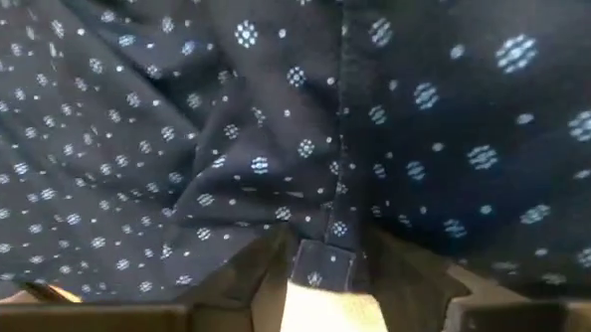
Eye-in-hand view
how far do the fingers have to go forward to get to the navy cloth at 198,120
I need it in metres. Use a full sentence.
Along the tool axis, the navy cloth at 198,120 sits beyond the tool tip by 0.022 m.
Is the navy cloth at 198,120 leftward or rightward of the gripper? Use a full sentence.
To line up with the navy cloth at 198,120, the gripper must shift left.
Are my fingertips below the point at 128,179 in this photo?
Yes.
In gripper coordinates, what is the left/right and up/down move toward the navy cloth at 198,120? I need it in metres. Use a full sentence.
In the end effector's frame, pointing the fingers straight at the navy cloth at 198,120 calls for a shift of 0.048 m to the left and 0.035 m up.
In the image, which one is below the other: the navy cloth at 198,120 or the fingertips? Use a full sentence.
The fingertips appear below the navy cloth at 198,120 in the image.
